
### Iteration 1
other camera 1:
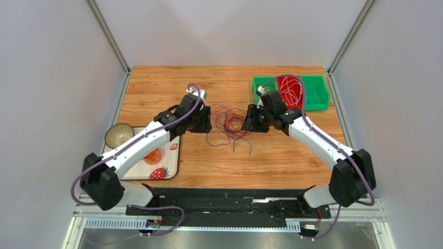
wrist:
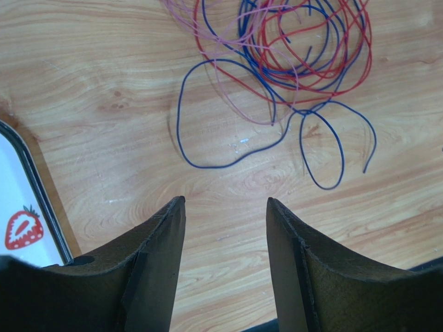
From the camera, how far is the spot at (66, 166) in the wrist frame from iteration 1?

Approximately 10.6 in.

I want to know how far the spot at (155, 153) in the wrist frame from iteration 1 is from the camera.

Approximately 11.2 in.


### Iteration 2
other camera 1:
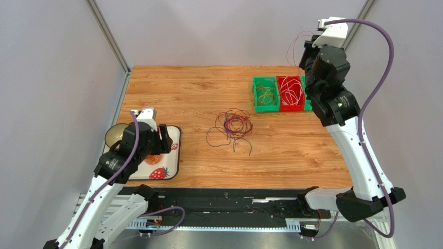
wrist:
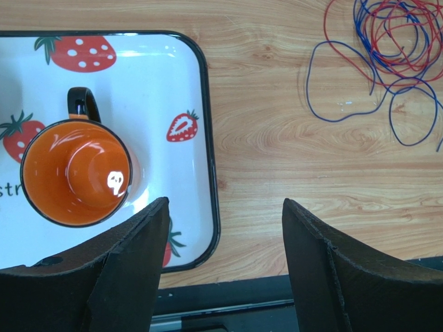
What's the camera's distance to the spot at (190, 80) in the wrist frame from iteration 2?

Approximately 13.6 in.

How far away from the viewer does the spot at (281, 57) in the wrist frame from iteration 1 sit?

Approximately 11.5 in.

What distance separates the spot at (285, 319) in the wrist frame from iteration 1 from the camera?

Approximately 3.9 in.

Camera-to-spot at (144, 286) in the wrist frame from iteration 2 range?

Approximately 4.1 in.

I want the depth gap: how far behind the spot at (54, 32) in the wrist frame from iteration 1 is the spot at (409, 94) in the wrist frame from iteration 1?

Approximately 3.2 in.

